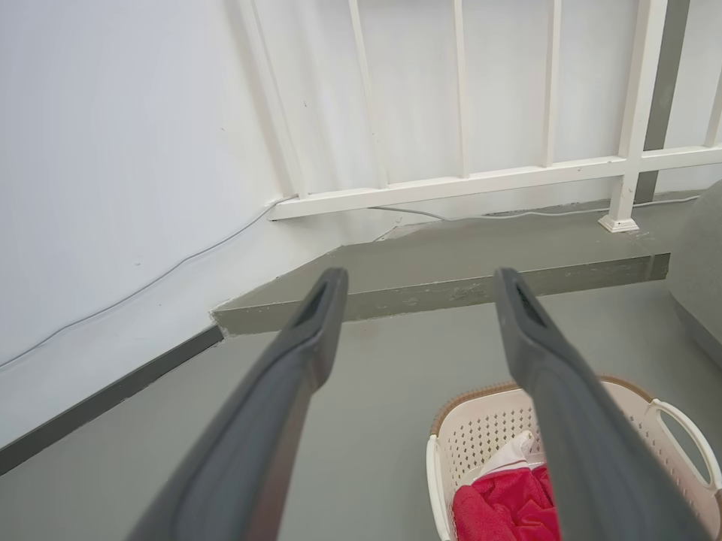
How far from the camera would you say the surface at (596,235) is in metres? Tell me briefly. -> Close to 0.848 meters.
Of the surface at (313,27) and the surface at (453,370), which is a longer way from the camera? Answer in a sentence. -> The surface at (313,27) sits farther back.
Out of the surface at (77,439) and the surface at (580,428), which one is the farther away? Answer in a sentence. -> It's the surface at (77,439).
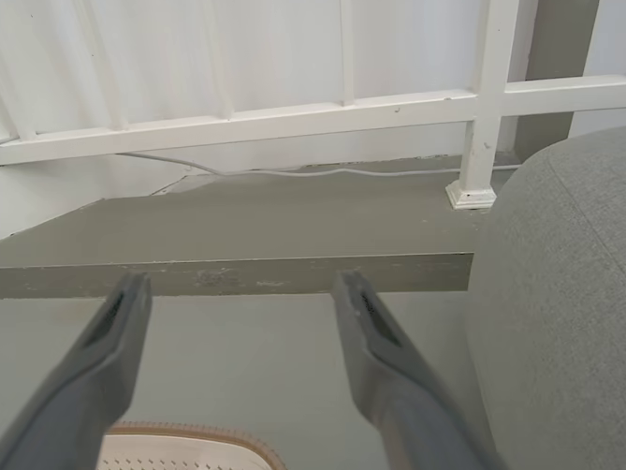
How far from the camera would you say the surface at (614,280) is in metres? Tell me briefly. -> Close to 0.306 meters.
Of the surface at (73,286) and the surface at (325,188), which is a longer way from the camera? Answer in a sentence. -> The surface at (325,188) sits farther back.
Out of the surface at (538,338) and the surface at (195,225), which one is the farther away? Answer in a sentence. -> It's the surface at (195,225).
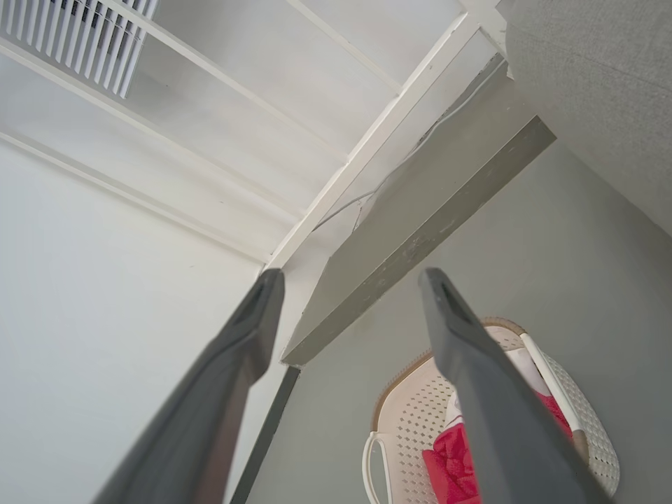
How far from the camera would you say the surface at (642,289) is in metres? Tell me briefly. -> Close to 0.417 meters.
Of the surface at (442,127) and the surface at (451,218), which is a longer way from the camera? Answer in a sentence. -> The surface at (442,127) sits farther back.
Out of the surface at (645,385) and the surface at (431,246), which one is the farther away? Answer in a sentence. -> It's the surface at (431,246).
